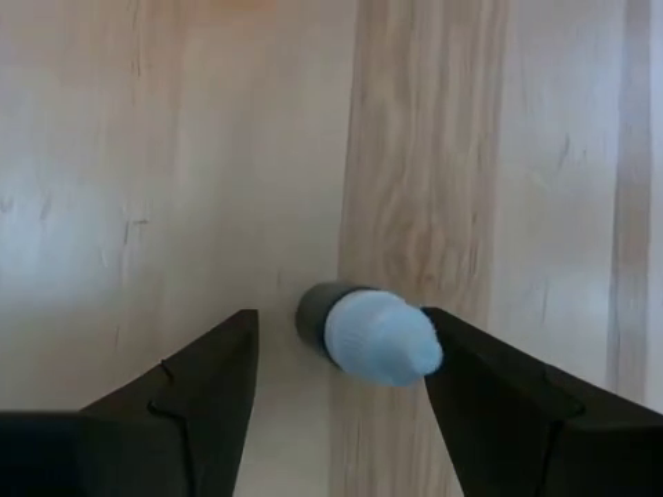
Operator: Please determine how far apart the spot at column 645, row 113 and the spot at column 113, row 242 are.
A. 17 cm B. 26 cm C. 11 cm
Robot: A
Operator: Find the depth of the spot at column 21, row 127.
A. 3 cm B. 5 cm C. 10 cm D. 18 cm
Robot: C
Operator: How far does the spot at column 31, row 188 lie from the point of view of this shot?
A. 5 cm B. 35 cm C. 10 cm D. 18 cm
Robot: C
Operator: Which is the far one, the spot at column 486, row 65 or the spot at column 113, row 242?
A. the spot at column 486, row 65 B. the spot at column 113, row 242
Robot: A
